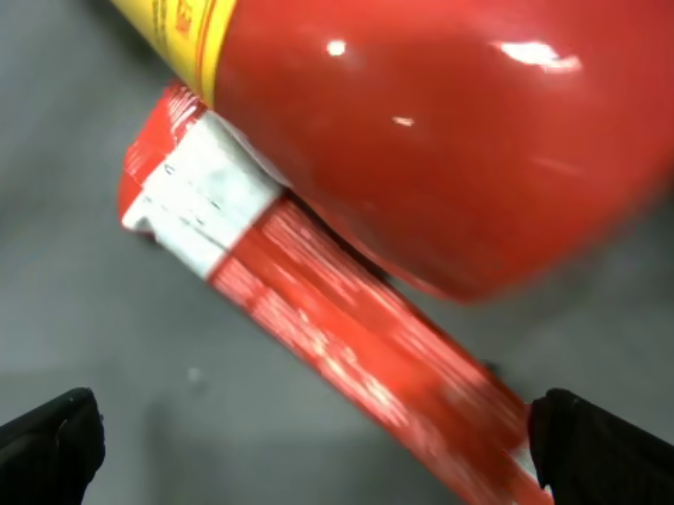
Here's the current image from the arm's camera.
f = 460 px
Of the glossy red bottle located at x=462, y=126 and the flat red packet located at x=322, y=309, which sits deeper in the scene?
the flat red packet
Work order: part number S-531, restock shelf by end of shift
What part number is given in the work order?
S-531
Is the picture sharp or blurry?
Somewhat blurry
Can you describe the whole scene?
A long red packet with a white band lies diagonally across a grey surface. A glossy red rounded object with a yellow label sits beside it at the top, and two black gripper fingers reach in from the bottom corners.
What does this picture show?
It shows a shiny red rounded object with a yellow label next to a long red wrapped packet on a grey surface, with dark gripper fingers at the lower corners.
